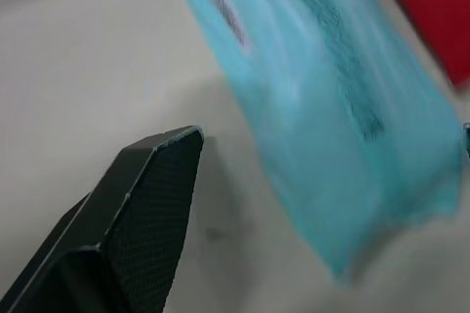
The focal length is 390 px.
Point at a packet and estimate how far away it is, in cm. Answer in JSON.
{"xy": [320, 107], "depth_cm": 8.9}
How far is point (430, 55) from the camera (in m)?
0.110
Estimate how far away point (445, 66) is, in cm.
10.7
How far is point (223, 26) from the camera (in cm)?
9.6
